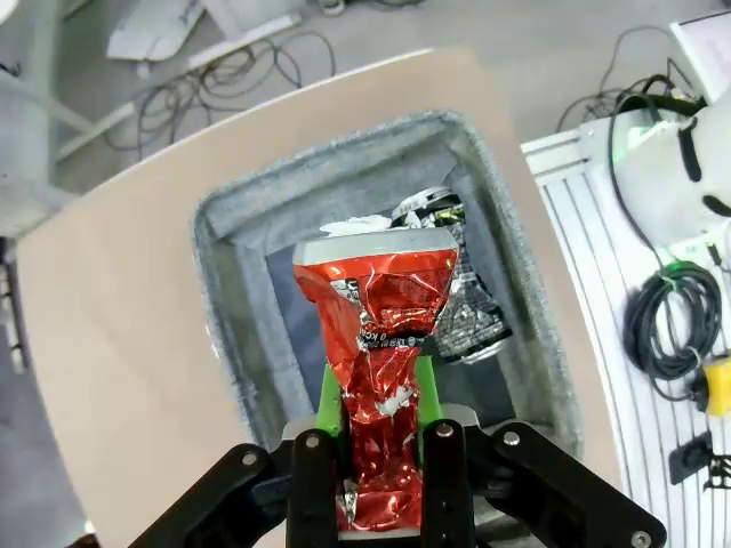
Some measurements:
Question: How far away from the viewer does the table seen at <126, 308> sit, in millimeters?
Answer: 376 mm

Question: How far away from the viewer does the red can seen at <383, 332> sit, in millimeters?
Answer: 103 mm

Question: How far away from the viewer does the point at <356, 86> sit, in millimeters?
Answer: 367 mm

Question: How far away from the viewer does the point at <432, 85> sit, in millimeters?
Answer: 360 mm

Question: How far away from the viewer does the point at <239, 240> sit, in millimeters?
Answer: 338 mm

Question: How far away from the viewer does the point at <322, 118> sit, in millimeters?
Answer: 368 mm

